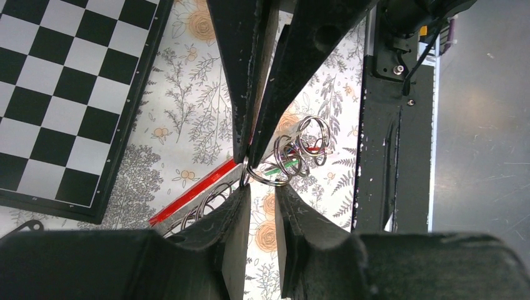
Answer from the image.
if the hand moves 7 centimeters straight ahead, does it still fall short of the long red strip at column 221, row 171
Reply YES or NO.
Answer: YES.
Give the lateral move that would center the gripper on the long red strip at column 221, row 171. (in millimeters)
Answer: 54 millimeters left, approximately.
